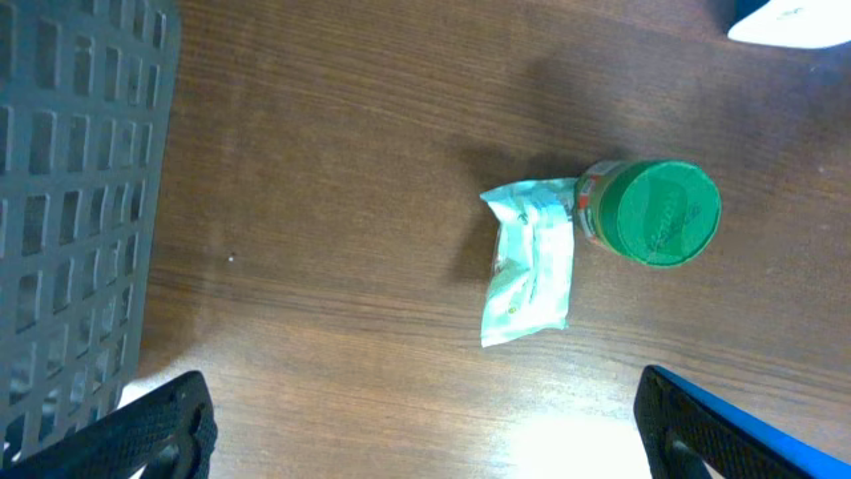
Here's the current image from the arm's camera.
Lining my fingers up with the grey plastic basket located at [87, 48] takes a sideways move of 16.9 centimeters left.
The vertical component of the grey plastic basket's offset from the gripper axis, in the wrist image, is 6.4 centimeters up.
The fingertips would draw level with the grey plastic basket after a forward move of 16.2 centimeters.
